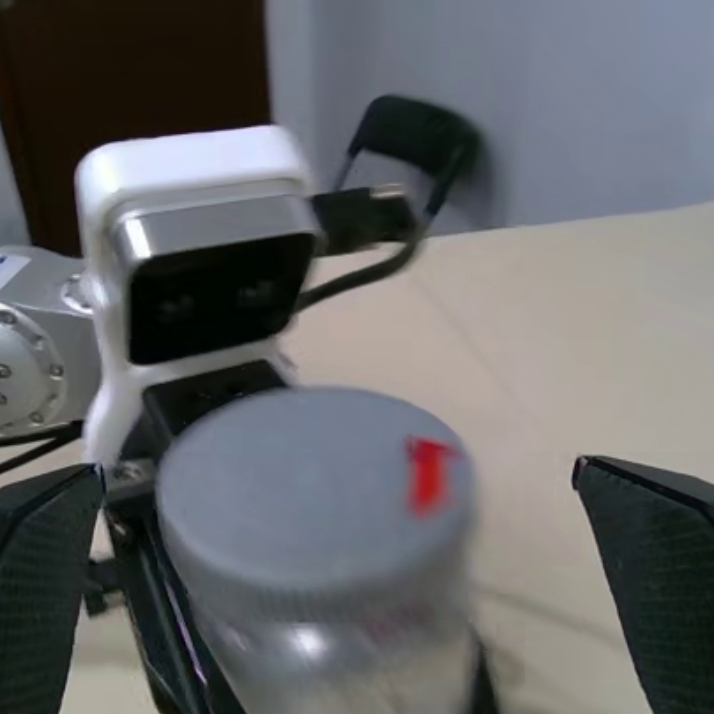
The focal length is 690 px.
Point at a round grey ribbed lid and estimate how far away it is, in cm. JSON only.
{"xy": [292, 522], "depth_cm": 9.0}
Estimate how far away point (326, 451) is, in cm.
10.0
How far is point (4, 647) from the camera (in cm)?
6.8
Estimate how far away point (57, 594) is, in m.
0.082
